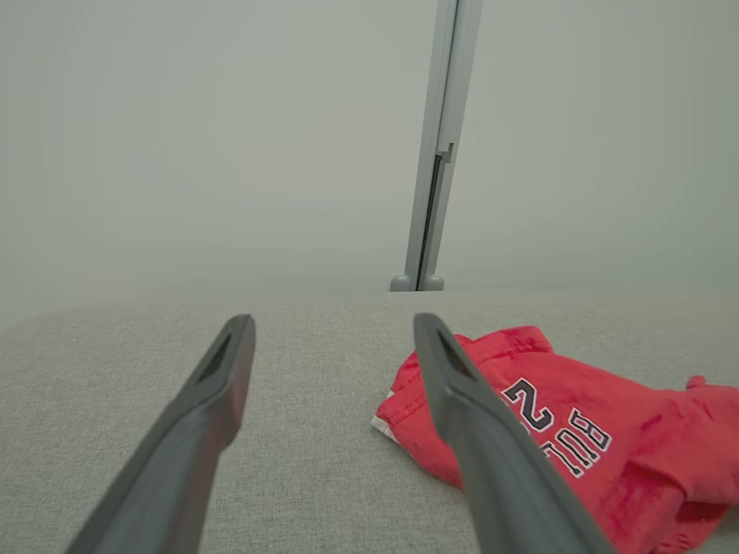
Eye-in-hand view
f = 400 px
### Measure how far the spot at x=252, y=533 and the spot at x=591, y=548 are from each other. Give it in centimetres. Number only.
21.5

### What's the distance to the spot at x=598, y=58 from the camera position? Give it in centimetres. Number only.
71.7

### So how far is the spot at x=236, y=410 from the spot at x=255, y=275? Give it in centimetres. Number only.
74.4

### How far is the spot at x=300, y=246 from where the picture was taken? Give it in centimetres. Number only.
78.7

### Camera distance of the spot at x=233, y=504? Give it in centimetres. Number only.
22.4

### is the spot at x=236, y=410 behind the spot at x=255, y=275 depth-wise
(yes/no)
No

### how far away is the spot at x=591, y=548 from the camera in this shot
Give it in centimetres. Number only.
5.1

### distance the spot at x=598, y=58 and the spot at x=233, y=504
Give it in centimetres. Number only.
85.5

